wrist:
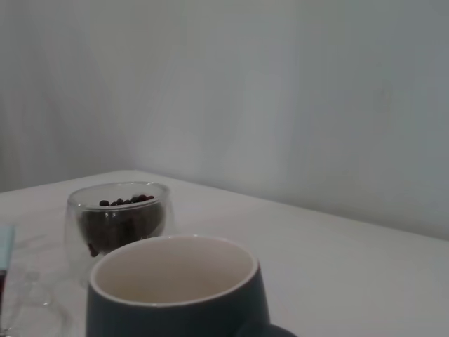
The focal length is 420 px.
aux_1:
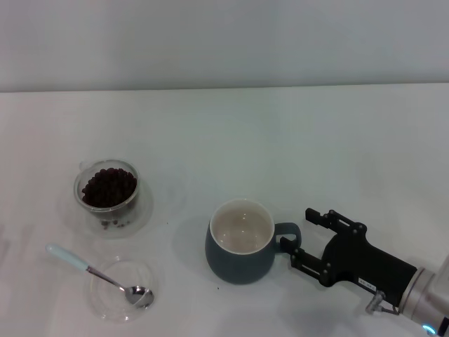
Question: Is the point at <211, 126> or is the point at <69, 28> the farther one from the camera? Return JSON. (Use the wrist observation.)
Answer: {"answer": "point at <69, 28>"}

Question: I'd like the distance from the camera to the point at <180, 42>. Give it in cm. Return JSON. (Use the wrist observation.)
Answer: {"answer_cm": 65.5}

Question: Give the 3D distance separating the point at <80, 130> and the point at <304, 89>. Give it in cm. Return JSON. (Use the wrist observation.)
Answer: {"answer_cm": 53.6}

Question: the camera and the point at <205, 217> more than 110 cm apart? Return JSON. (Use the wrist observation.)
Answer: {"answer": false}

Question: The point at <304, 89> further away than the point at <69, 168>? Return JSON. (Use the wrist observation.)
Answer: {"answer": false}

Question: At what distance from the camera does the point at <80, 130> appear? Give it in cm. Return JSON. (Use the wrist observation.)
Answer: {"answer_cm": 89.3}

